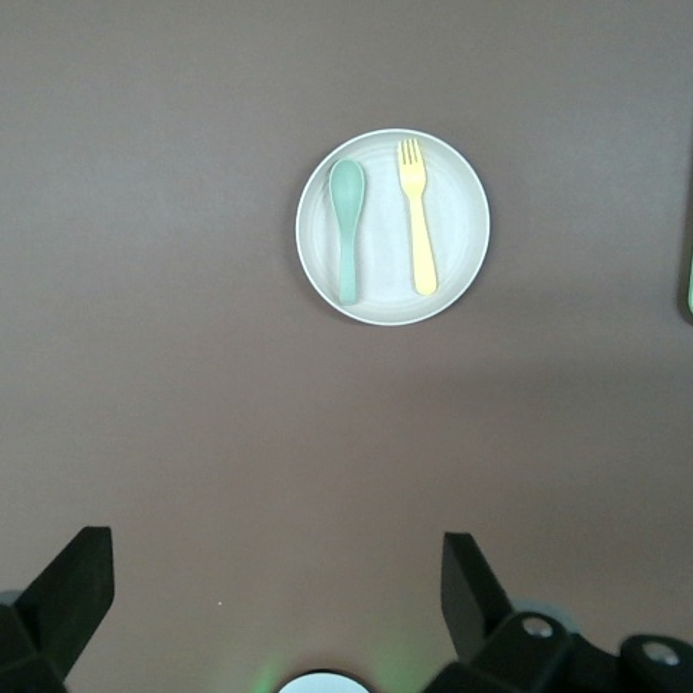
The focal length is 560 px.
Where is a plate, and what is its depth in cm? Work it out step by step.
Position in the image: (455, 195)
Endpoints: (392, 129), (392, 325)
Span in the image = 325 - 129 = 196 px
Physical span ≈ 20.3 cm
Depth = focal length * physical span / span in the image = 560 * 20.3 / 196 = 58.0 cm
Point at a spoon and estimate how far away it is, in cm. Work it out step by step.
Position in the image: (345, 179)
Endpoints: (347, 159), (347, 303)
Span in the image = 303 - 159 = 144 px
Physical span ≈ 15.0 cm
Depth = focal length * physical span / span in the image = 560 * 15.0 / 144 = 58.3 cm
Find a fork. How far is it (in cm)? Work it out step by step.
Position in the image: (413, 176)
Endpoints: (407, 139), (429, 293)
Span in the image = sqrt((429 - 407)^2 + (293 - 139)^2) = 156 px
Physical span ≈ 16.2 cm
Depth = focal length * physical span / span in the image = 560 * 16.2 / 156 = 58.2 cm
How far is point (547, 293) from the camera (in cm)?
60.3
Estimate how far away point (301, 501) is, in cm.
66.3
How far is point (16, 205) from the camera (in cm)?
61.2
